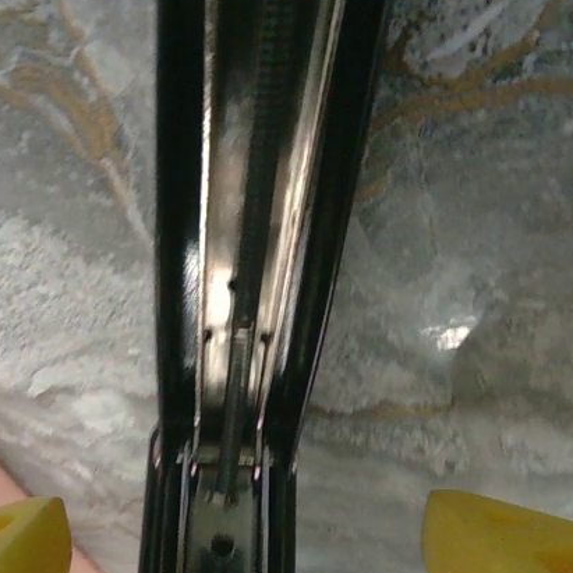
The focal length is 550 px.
<question>Give the straight-line distance between the stapler and the tool tip. [metres]</question>
<answer>0.072 m</answer>
